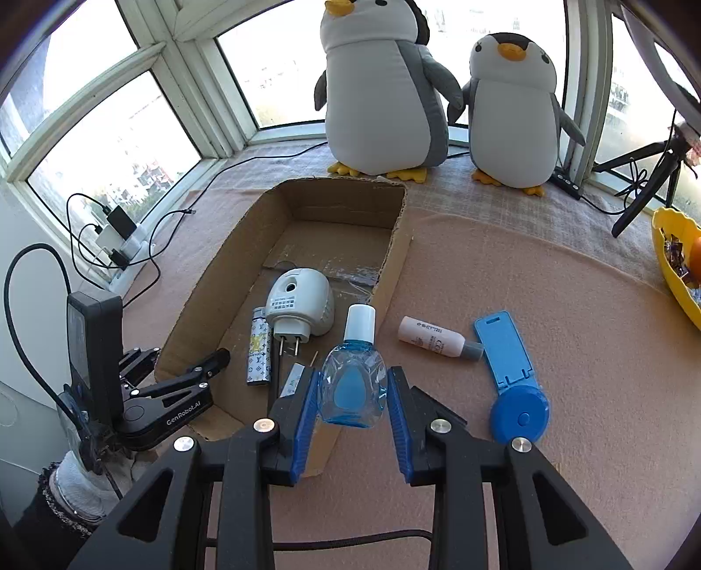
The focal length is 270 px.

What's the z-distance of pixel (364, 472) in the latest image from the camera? 18.0cm
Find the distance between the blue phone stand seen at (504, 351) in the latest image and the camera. 19.6cm
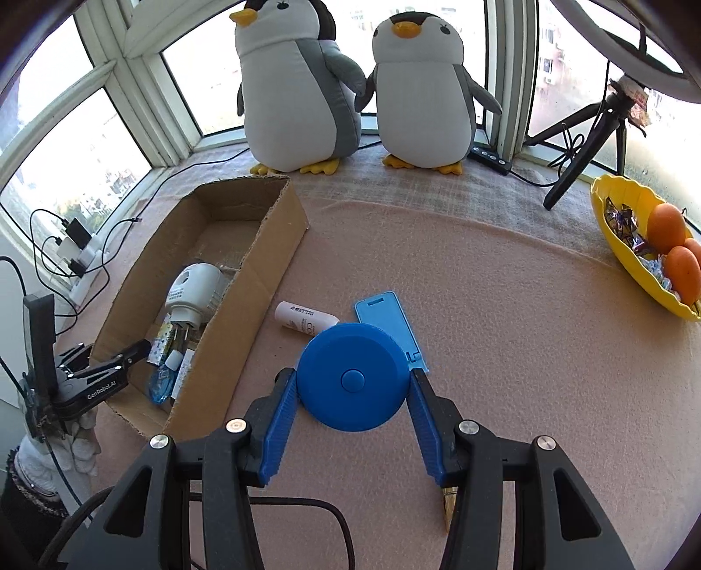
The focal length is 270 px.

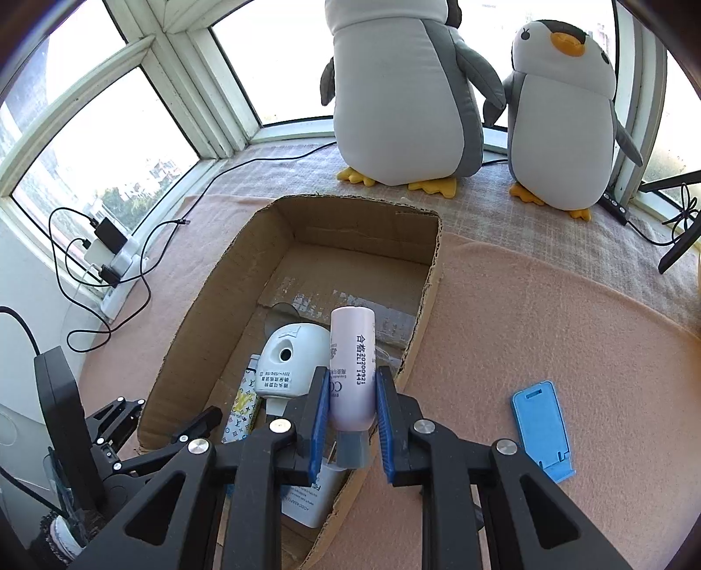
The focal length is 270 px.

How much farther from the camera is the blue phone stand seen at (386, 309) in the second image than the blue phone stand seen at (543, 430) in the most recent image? 8.0cm
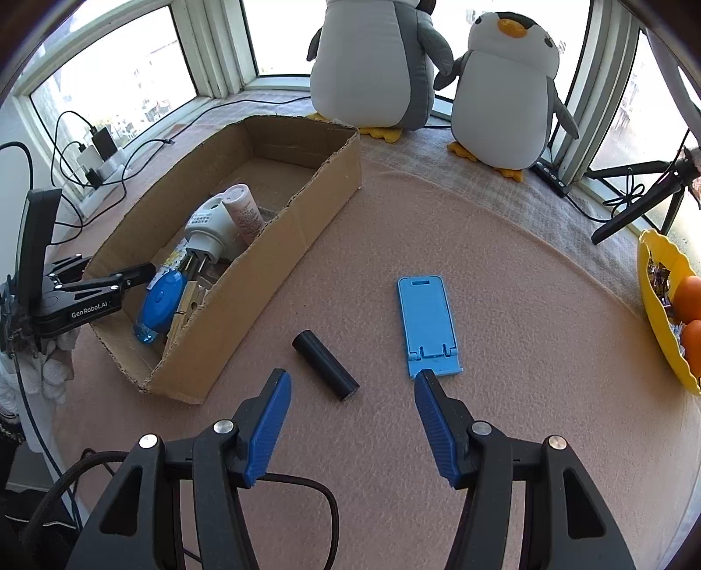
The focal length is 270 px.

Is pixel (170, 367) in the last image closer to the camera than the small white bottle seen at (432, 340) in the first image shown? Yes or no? yes
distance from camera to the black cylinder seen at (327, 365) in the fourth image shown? 16.8cm
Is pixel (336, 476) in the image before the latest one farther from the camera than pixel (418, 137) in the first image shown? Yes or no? no
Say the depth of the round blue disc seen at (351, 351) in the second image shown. 11.1cm
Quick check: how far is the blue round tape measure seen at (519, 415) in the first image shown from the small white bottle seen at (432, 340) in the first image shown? 9.1cm
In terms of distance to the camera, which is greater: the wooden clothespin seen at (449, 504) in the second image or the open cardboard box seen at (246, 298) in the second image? the open cardboard box
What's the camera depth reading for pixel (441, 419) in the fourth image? 8.0cm
